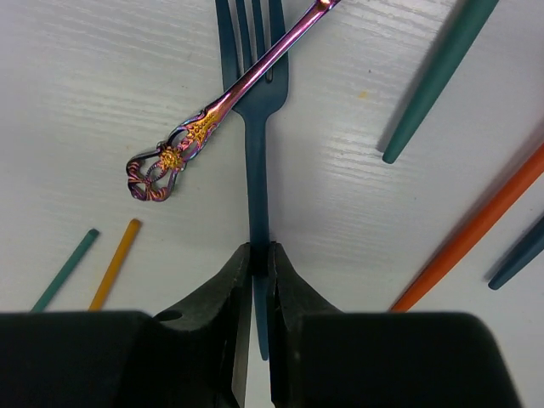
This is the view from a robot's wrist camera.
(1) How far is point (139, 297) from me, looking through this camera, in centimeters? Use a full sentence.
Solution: Relative to the camera, point (139, 297) sits at a depth of 17.6 centimeters.
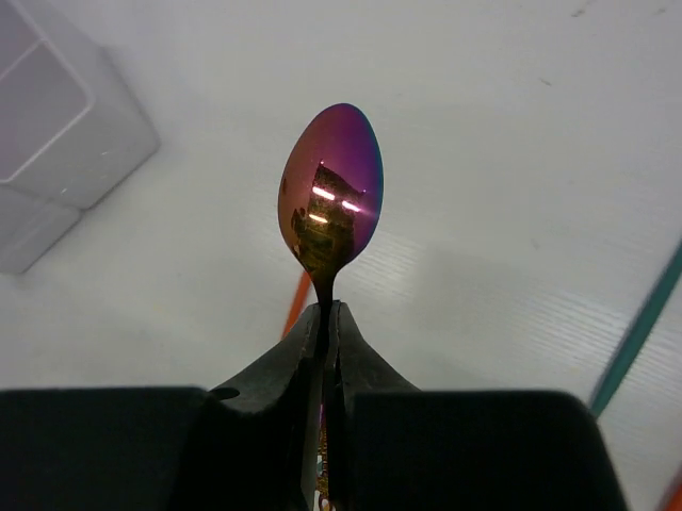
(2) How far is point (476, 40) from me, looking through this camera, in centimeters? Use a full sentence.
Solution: Relative to the camera, point (476, 40) sits at a depth of 28.8 centimeters.
